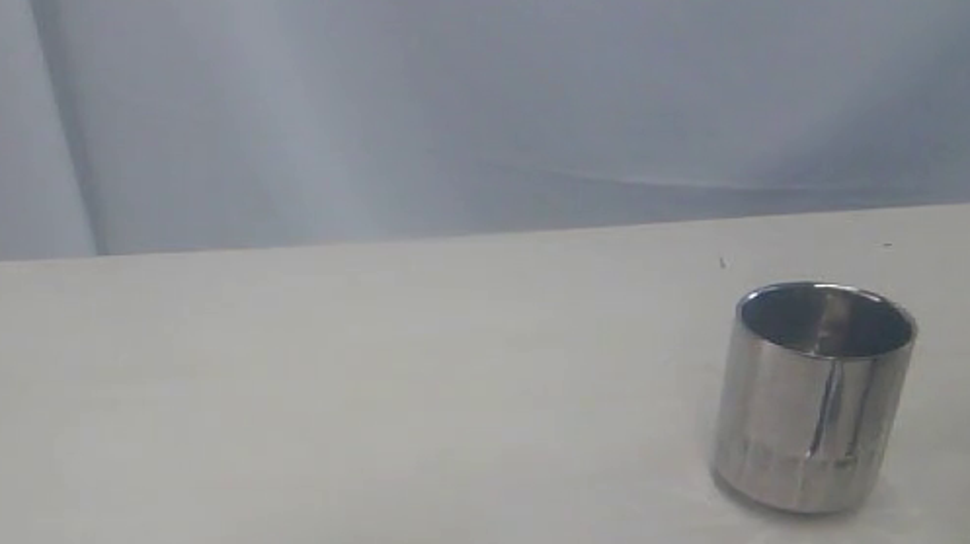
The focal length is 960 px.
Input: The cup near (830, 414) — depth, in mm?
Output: About 376 millimeters.
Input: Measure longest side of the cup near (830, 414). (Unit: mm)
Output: Around 99 millimeters long.
